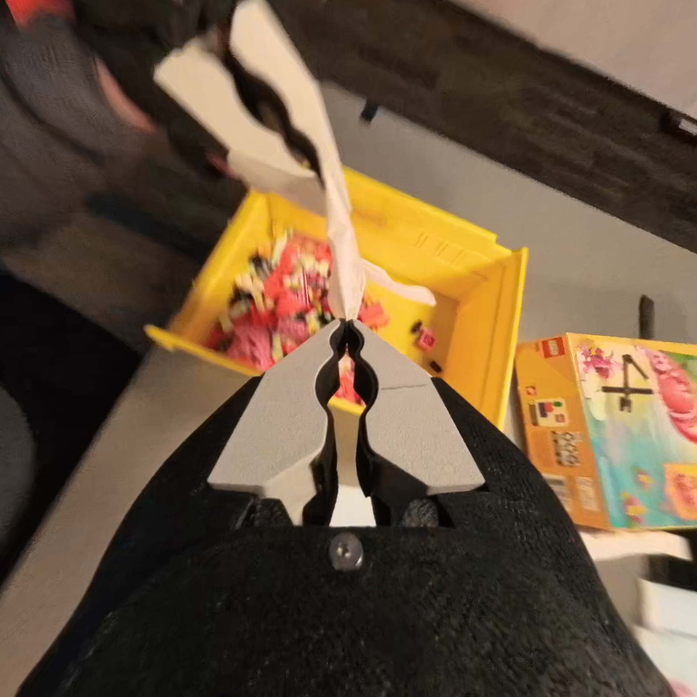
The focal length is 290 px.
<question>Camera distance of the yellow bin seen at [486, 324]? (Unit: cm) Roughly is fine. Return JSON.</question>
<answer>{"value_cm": 30}</answer>
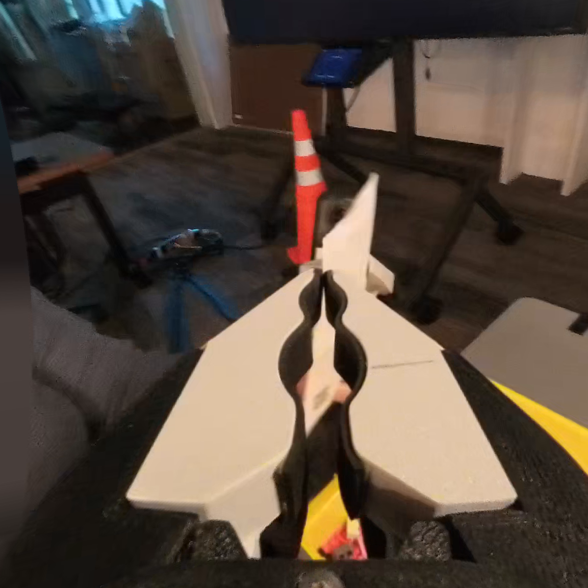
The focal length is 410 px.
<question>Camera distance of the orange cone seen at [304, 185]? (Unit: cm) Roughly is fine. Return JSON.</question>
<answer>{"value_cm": 182}</answer>
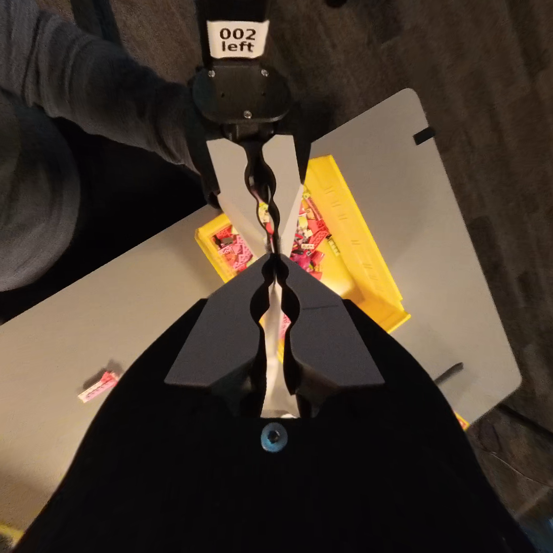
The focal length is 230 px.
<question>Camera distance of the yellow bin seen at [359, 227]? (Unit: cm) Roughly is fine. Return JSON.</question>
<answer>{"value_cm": 34}</answer>
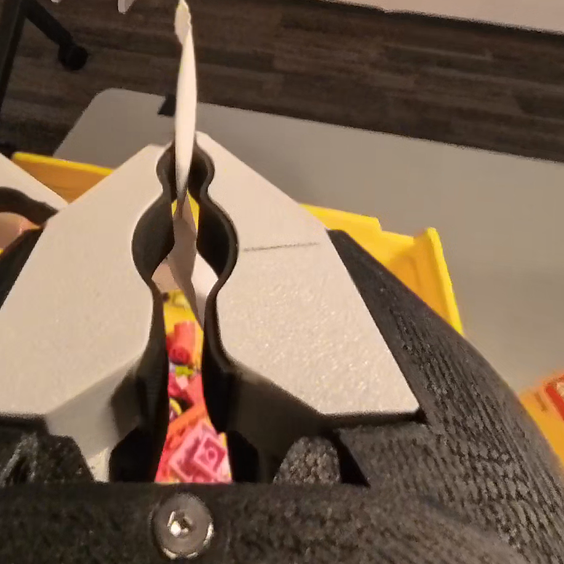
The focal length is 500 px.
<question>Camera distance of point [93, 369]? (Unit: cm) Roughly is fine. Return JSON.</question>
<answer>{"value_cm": 7}</answer>
